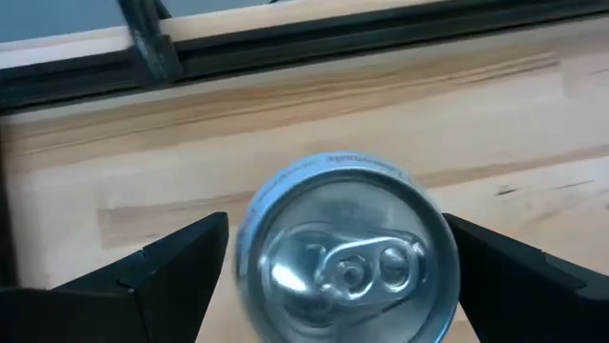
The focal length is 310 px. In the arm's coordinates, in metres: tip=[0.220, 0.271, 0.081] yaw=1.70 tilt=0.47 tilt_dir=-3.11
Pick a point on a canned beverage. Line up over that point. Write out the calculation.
Canned beverage: pixel (347, 257)
Going straight down, the gripper lands at: (334, 227)
Gap right in the picture ≈ -0.002 m
Gap up in the picture ≈ -0.006 m
Picture right, in the arm's axes = (cos(yaw), sin(yaw)) = (cos(1.70), sin(1.70)) = (-0.129, 0.992)
Picture up, in the arm's axes = (-sin(yaw), cos(yaw)) = (-0.992, -0.129)
Move = gap right × picture right + gap up × picture up = -0.002 × (-0.129, 0.992) + (-0.006) × (-0.992, -0.129) = (0.006, -0.001) m
Target = tip + move = (0.220, 0.271) + (0.006, -0.001) = (0.226, 0.270) m
Distance to move = √(0.006² + (-0.001)²) = 0.006 m
Already lined up (within 0.02 m)? 0.006 < 0.02, so yes
